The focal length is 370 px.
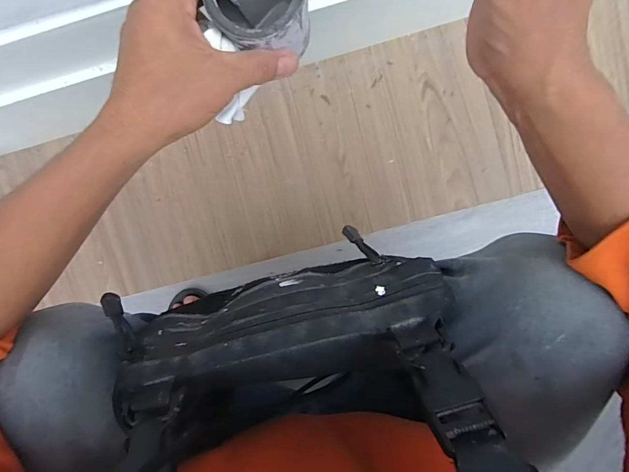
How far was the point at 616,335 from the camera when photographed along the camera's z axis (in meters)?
0.25

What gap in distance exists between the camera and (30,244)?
22.7 cm

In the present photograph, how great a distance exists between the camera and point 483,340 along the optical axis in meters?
0.28

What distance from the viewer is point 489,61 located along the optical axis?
0.22 m

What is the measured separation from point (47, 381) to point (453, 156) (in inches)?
24.68

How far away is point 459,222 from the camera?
657mm

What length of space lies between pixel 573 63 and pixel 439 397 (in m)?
0.19

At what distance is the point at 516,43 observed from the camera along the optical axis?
20.1 centimetres

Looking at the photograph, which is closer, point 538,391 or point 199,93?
point 199,93

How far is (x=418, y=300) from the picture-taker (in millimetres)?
244

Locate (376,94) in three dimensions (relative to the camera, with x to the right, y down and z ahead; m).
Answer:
(0.102, -0.237, 0.628)

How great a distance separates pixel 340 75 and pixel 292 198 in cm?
21.9

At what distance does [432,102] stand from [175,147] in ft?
1.45

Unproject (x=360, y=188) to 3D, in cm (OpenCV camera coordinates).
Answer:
(7.8, -8.2, 64.7)

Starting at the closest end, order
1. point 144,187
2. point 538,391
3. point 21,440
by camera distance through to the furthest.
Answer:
point 21,440 < point 538,391 < point 144,187

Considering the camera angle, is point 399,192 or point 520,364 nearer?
point 520,364

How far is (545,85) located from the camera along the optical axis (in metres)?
0.21

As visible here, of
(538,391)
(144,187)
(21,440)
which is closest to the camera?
(21,440)

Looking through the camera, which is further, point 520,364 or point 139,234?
point 139,234

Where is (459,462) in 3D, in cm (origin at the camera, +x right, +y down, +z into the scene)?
(6.8, 10.7, 18.0)

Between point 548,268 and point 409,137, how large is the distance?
422 mm

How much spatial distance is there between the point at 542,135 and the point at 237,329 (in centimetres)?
22.7

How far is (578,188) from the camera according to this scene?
0.24 m
